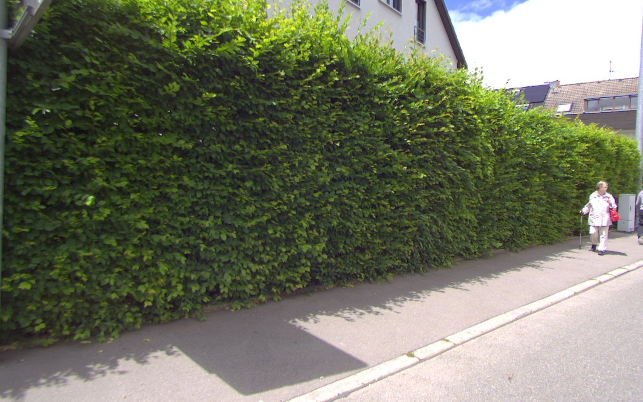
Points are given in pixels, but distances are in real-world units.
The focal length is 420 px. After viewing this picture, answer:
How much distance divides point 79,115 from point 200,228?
147cm

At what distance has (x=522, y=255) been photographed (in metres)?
8.47

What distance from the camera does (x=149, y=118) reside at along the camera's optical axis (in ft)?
12.8

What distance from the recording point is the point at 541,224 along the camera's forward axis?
9.88 meters

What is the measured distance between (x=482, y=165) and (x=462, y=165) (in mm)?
748

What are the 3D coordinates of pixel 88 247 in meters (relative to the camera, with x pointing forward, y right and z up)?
(3.67, -2.00, -0.39)

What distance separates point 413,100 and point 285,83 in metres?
2.04

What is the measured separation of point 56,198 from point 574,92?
4059 centimetres

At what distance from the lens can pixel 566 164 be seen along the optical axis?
10810 millimetres

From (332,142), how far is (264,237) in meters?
1.41

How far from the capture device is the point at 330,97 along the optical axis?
514 centimetres

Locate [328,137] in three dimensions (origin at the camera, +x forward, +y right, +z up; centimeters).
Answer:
(520, 10, 76)

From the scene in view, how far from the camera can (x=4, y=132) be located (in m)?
3.22

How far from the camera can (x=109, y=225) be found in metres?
3.83

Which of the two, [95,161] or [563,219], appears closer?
[95,161]

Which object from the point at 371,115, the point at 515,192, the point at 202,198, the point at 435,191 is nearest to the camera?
the point at 202,198

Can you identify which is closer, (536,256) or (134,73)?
(134,73)

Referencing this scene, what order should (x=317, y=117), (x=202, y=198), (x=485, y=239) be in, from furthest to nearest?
1. (x=485, y=239)
2. (x=317, y=117)
3. (x=202, y=198)

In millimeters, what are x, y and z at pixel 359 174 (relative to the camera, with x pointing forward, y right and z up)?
(5616, 503, 337)

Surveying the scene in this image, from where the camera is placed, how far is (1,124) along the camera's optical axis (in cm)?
346

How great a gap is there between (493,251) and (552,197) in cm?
322

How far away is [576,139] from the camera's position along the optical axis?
1142cm

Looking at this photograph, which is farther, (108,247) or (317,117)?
(317,117)
